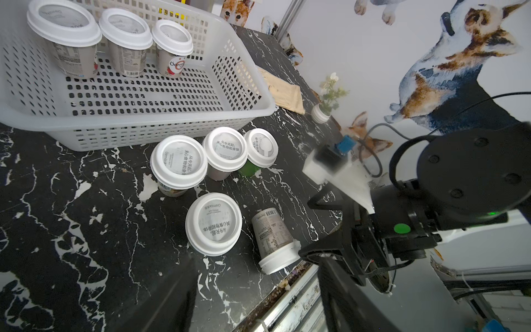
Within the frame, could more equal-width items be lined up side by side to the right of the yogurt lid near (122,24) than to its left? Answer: yes
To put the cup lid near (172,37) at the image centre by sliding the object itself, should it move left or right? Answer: right
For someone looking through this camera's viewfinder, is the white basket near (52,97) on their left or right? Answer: left
